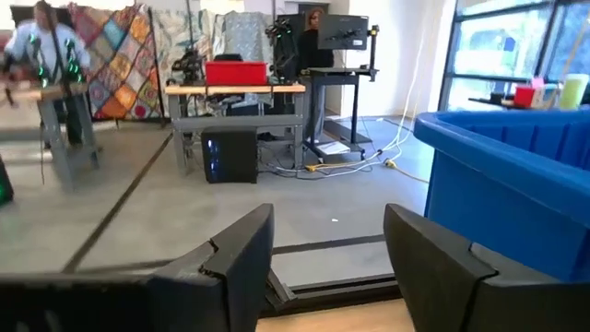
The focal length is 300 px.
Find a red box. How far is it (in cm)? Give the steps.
Location: (226, 73)
Edges: (206, 73), (265, 73)
Span in pixels = 265 - 206 = 59 px
Actual span: about 52.7 cm
Depth = focal length * actual span / span in pixels = 300 * 52.7 / 59 = 268.0 cm
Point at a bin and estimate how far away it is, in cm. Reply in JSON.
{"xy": [521, 170], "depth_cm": 15.2}
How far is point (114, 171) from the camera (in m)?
3.001
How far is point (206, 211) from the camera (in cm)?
223.5
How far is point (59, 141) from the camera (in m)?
2.382
